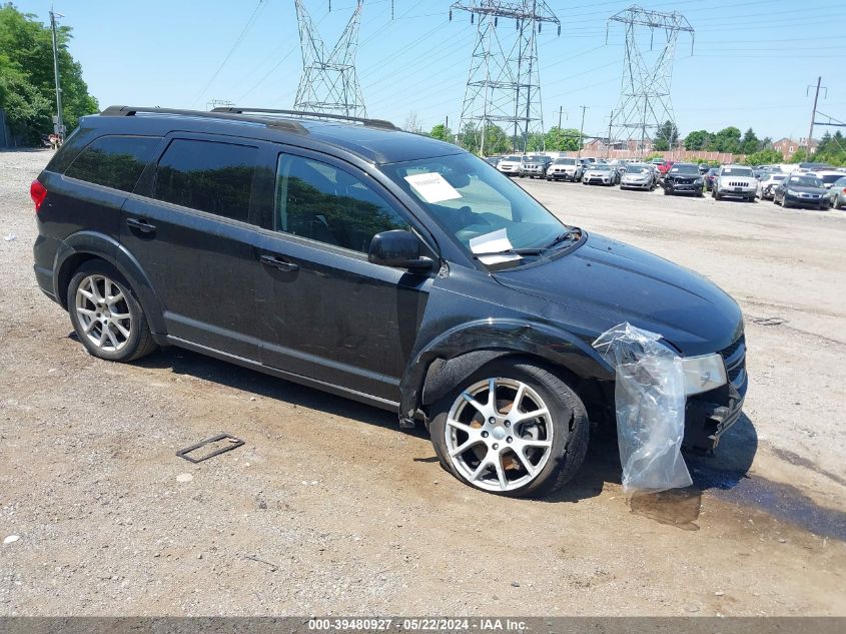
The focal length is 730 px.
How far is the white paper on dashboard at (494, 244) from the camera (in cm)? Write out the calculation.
Edges: (469, 241), (521, 258)
True size ≈ 32.3 cm
Apparent size = √((521 − 469)² + (258 − 241)²) = 55 px
Distance = focal length × true size ÷ apparent size = 730 × 32.3 ÷ 55 = 428.7 cm
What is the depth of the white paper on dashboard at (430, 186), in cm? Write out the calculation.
Edges: (404, 176), (462, 196)
True size ≈ 37.2 cm
Apparent size = √((462 − 404)² + (196 − 176)²) = 61 px
Distance = focal length × true size ÷ apparent size = 730 × 37.2 ÷ 61 = 445.2 cm
